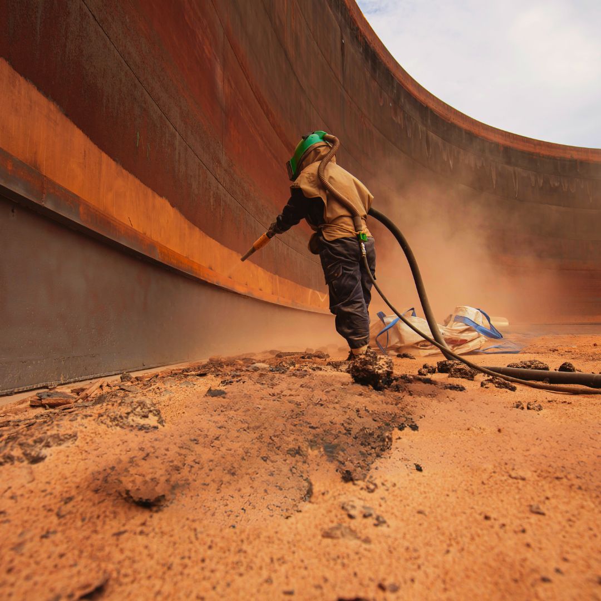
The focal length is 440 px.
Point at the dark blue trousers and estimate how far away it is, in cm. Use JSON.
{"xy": [349, 286], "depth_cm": 310.1}
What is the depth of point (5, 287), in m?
2.208
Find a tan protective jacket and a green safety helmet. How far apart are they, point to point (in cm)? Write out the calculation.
Tan protective jacket: pixel (330, 203), depth ≈ 318.6 cm
Green safety helmet: pixel (301, 151), depth ≈ 338.6 cm
Offset across the image ≈ 48.3 cm
Depth offset = 338.6 - 318.6 = 20.0 cm
Straight-line distance = sqrt(offset across the image^2 + depth offset^2) = sqrt(48.3^2 + 20.0^2) = 52.3 cm
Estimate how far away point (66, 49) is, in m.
2.637
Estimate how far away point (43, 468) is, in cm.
149.5
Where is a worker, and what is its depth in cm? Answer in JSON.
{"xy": [332, 236], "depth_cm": 315.3}
